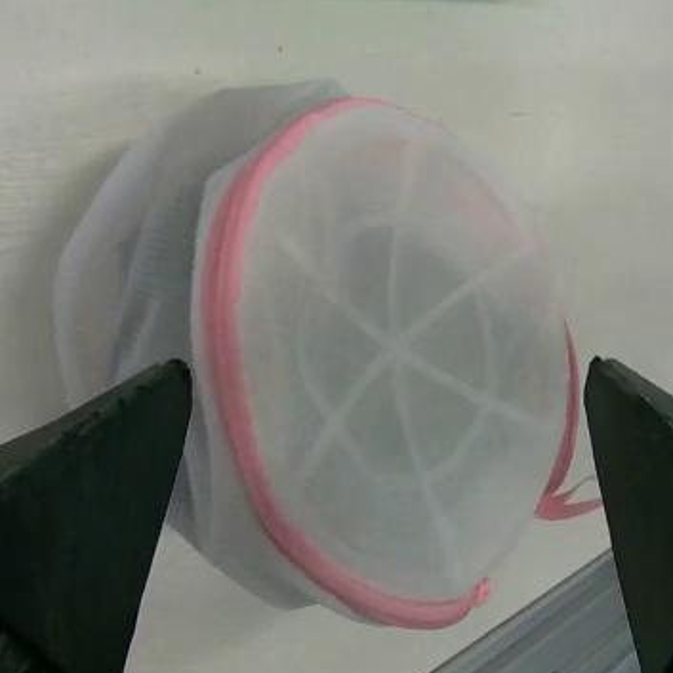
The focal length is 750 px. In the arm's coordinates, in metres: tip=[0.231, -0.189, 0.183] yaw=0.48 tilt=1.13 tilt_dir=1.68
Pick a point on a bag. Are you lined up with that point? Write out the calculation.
Bag: at (305, 243)
Spot straight below the gripper: (252, 369)
Gap right in the picture ≈ 0.018 m
Gap up in the picture ≈ 0.037 m
Picture right, in the arm's axes = (cos(yaw), sin(yaw)) = (cos(0.48), sin(0.48)) = (0.887, 0.462)
Picture up, in the arm's axes = (-sin(yaw), cos(yaw)) = (-0.462, 0.887)
Move = gap right × picture right + gap up × picture up = 0.018 × (0.887, 0.462) + 0.037 × (-0.462, 0.887) = (-0.001, 0.041) m
Target = tip + move = (0.231, -0.189) + (-0.001, 0.041) = (0.230, -0.148) m
Length of the move = √((-0.001)² + 0.041²) = 0.041 m
Lined up (within 0.02 m)? 0.041 ≥ 0.02, so no
